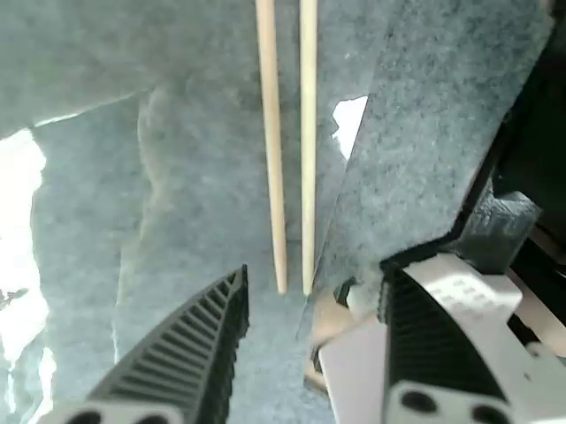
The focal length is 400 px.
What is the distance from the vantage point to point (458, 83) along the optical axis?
5.92 inches

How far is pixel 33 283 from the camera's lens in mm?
185

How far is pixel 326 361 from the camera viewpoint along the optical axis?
0.208m

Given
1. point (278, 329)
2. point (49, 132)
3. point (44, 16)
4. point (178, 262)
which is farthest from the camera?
point (278, 329)

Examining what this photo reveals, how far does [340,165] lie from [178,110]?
0.221 feet

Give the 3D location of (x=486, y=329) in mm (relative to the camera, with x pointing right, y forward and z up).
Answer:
(102, 200, -57)

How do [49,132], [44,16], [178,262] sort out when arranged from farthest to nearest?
1. [178,262]
2. [49,132]
3. [44,16]

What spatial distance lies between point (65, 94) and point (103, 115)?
0.013m

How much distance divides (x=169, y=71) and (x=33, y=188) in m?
0.073

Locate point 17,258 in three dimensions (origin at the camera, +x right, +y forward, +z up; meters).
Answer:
(-0.116, 0.176, -0.020)

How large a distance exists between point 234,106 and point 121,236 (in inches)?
3.05

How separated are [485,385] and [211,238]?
0.127 m

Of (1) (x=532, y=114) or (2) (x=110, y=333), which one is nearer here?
(1) (x=532, y=114)

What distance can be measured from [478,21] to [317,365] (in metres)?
0.196

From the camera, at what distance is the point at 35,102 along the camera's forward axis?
0.455ft

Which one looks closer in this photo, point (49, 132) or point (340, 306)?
point (49, 132)

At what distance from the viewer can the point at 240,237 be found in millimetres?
182

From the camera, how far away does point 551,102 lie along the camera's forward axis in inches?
6.03

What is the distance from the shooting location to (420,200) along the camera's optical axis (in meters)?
0.180

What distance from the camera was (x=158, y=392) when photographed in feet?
0.263

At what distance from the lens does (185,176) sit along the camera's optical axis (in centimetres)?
16.1

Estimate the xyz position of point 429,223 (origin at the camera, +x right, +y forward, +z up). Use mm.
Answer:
(69, 188, -4)

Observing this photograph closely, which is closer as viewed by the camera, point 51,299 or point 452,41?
point 452,41
